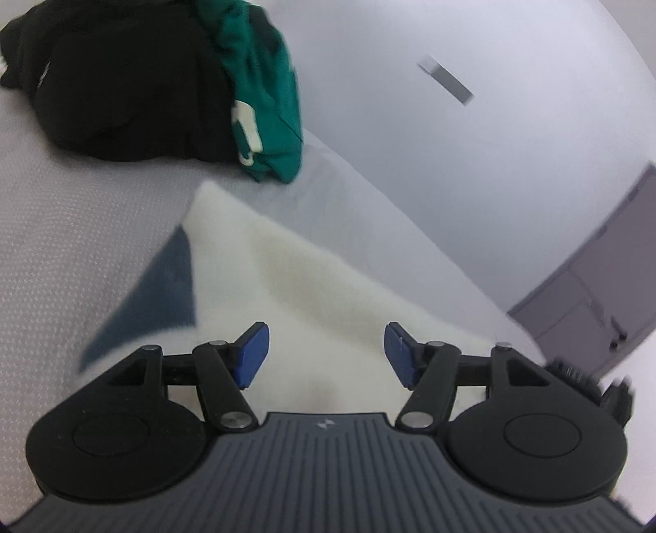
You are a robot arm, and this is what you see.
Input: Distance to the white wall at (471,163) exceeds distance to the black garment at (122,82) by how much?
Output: 1.25 m
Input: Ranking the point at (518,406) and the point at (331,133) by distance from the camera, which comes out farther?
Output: the point at (331,133)
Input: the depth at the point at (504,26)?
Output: 1.07 m
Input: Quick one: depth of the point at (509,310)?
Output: 1.72 m
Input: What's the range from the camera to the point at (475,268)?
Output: 1.67 m
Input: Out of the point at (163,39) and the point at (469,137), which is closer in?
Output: the point at (163,39)
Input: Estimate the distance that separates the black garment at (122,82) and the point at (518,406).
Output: 0.34 m
